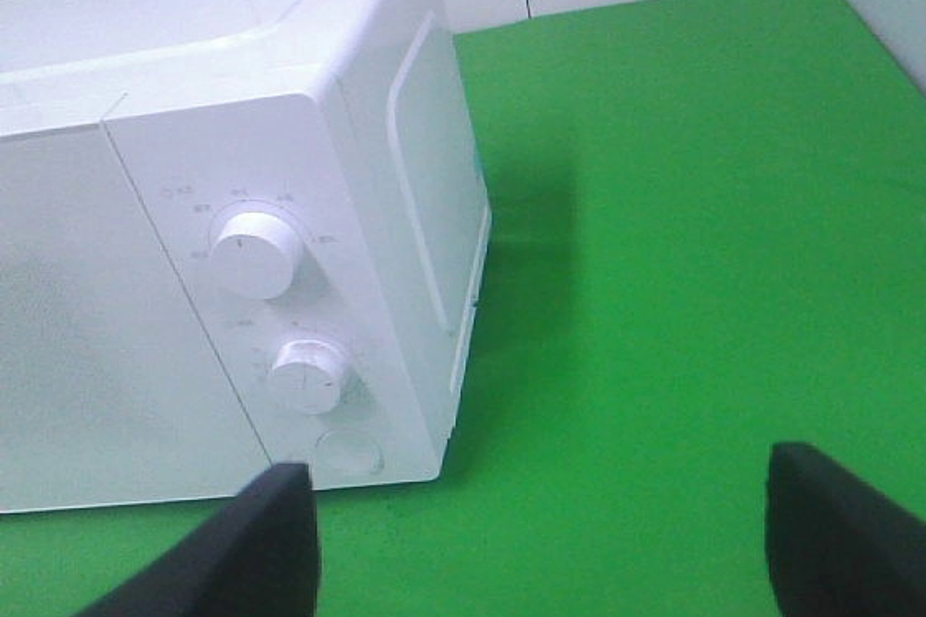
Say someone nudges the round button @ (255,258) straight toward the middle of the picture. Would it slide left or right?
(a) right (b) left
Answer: a
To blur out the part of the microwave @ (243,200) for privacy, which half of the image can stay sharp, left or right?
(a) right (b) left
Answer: a
